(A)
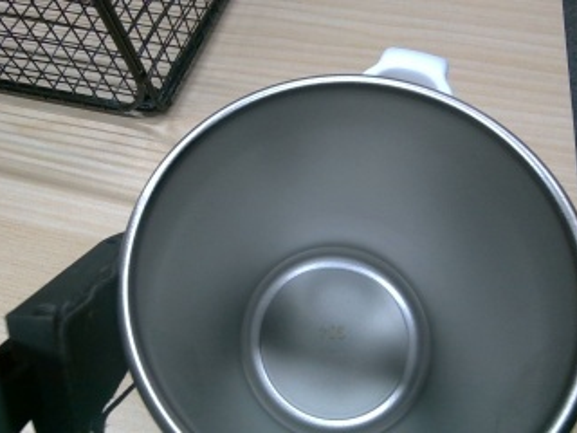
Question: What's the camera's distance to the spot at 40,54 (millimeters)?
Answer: Maybe 248 millimeters.

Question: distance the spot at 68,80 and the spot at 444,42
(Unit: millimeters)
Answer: approx 228 millimeters

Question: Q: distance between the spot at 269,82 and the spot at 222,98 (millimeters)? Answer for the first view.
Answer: I get 29 millimeters.

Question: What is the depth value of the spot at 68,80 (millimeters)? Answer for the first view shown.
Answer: The depth is 236 millimeters.

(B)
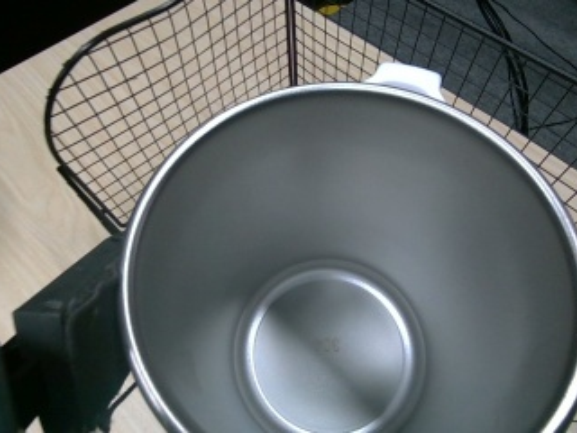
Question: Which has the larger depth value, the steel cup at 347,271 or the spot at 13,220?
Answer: My answer is the spot at 13,220.

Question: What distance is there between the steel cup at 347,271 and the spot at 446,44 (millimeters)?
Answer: Around 1362 millimeters, point to point.

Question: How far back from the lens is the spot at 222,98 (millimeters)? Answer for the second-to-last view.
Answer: Somewhere near 227 millimeters.

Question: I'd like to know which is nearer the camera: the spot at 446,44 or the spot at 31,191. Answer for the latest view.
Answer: Pretty sure it's the spot at 31,191.

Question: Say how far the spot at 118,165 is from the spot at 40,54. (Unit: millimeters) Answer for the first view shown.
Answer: 104 millimeters

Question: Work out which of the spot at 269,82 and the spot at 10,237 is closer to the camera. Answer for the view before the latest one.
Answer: That would be the spot at 10,237.

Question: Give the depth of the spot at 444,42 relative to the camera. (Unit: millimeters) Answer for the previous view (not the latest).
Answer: Depth: 235 millimeters.

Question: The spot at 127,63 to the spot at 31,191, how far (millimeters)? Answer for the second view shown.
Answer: About 174 millimeters apart.

